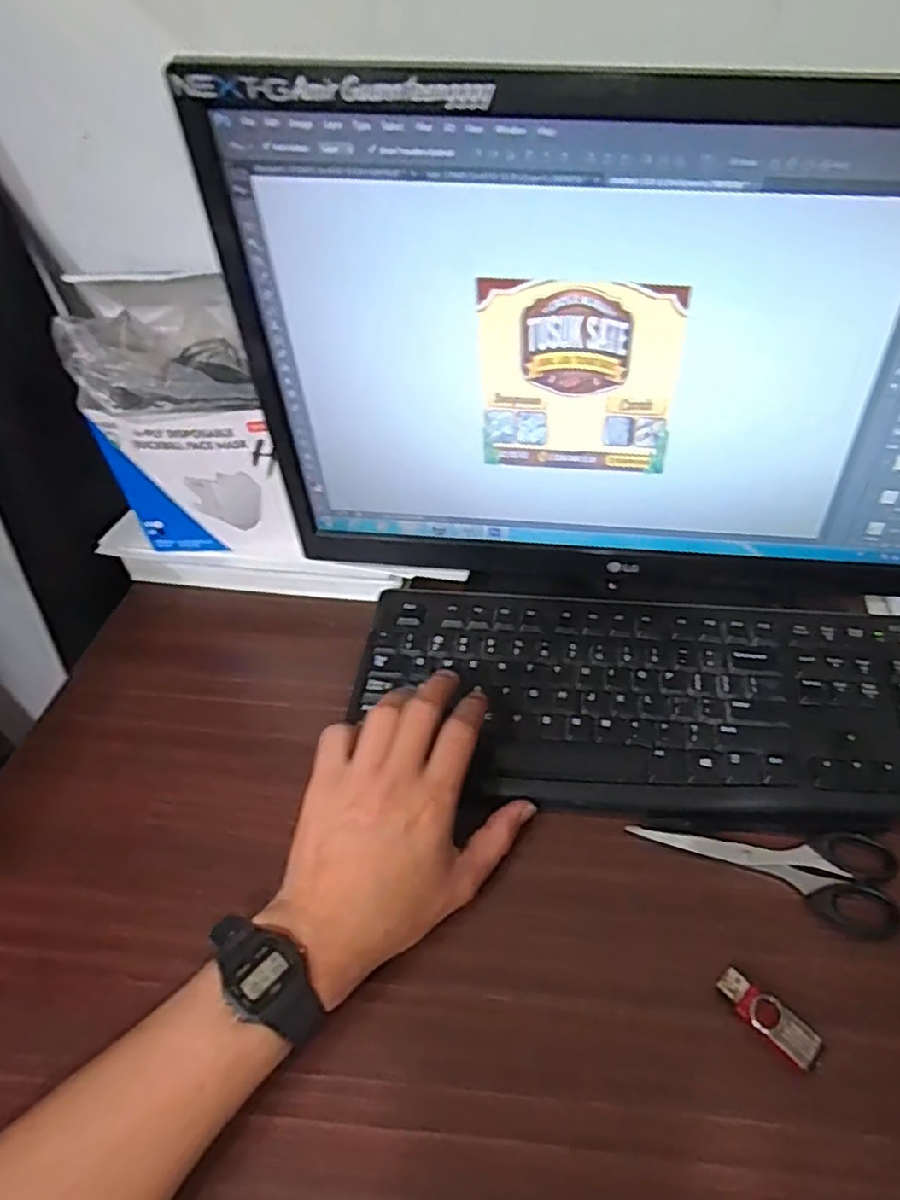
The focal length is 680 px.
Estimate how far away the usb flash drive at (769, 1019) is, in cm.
34.0
